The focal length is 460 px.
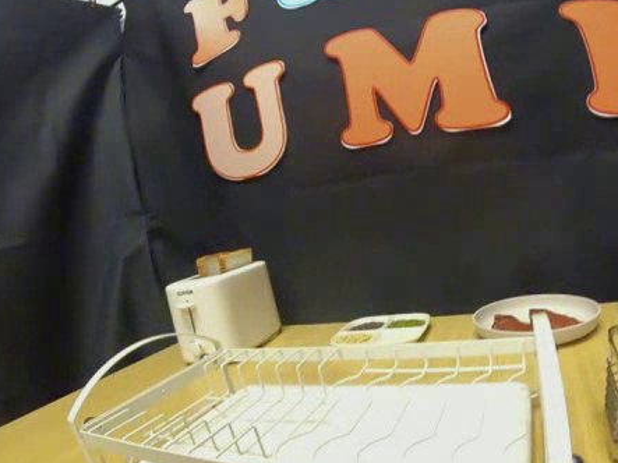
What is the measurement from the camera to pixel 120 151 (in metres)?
1.19

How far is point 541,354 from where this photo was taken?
231mm

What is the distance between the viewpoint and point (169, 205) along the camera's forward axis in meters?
1.18

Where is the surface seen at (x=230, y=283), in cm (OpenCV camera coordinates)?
(-12.7, 9.3, 72.7)

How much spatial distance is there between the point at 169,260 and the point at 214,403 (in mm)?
763

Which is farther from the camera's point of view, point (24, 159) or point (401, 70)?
point (24, 159)

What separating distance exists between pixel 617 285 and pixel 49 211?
4.098 feet

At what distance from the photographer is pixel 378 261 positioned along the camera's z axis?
2.962ft

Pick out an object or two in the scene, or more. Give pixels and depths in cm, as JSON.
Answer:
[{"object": "white toaster", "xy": [222, 308], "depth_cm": 69.9}, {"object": "small divided tray", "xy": [381, 329], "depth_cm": 71.6}, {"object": "white dish rack", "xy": [322, 430], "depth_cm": 39.4}]

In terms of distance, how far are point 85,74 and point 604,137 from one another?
129.6 centimetres

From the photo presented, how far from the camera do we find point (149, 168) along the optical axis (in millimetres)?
1210

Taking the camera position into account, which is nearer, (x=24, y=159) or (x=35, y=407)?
(x=35, y=407)

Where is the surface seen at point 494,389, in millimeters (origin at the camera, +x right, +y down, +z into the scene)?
(180, 174, 394)

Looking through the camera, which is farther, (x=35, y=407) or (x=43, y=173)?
(x=43, y=173)

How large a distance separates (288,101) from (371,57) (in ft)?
0.70

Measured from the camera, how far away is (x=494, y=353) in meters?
0.40

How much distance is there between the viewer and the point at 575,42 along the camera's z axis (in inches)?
26.67

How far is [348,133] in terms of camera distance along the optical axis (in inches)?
36.00
